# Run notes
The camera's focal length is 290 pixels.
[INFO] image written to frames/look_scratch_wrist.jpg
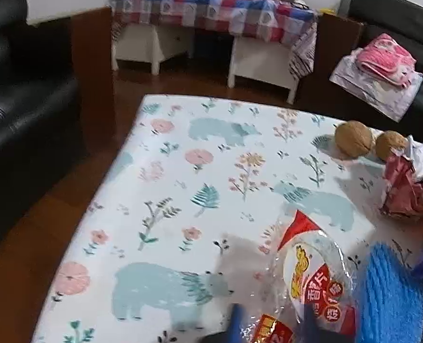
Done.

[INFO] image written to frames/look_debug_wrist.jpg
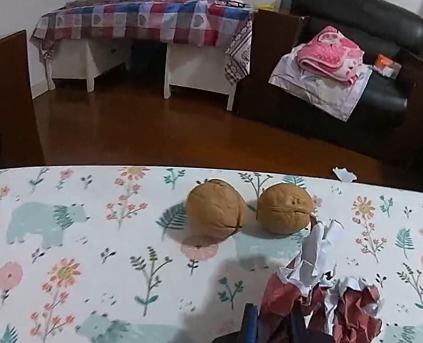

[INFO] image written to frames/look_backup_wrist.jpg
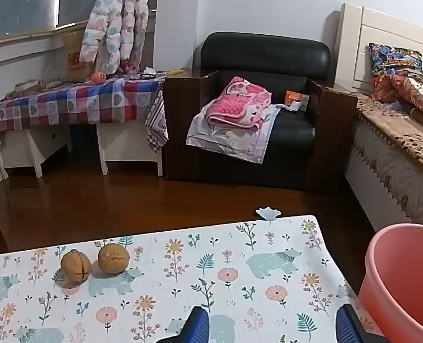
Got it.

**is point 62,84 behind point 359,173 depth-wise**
Yes.

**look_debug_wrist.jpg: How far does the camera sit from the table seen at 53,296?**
5.6 inches.

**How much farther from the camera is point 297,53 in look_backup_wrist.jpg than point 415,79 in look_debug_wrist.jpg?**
26.7 inches.

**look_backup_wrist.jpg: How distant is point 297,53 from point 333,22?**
16.0 inches.

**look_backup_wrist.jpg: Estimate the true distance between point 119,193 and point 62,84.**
33.8 inches.

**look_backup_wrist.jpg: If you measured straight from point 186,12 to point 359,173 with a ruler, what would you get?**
58.1 inches.

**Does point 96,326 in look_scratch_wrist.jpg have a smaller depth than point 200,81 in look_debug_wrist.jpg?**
Yes.

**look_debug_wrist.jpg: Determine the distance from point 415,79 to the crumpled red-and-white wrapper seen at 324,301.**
50.7 inches.

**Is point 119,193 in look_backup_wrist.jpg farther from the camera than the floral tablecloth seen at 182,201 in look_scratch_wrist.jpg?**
Yes.

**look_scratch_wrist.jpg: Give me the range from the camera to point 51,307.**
5.1 inches.

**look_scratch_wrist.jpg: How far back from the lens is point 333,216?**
7.8 inches.

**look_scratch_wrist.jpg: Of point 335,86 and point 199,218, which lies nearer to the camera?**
Point 199,218.

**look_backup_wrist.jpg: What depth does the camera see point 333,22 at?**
67.2 inches.

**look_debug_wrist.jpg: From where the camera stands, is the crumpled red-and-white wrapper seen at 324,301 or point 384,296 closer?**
The crumpled red-and-white wrapper seen at 324,301.

